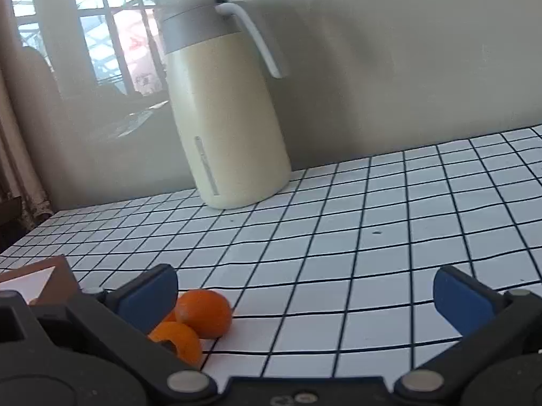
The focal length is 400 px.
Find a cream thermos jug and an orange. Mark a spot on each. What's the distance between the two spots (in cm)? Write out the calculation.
Cream thermos jug: at (225, 119), depth ≈ 47.2 cm
Orange: at (181, 335), depth ≈ 23.7 cm
Difference in the image plane ≈ 17.4 cm
Depth difference = 47.2 - 23.7 = 23.5 cm
Distance = √(difference in the image plane² + depth difference²) = √(17.4² + 23.5²) = 29.2 cm
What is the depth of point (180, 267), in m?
0.40
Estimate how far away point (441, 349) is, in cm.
21.2
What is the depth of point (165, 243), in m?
0.46
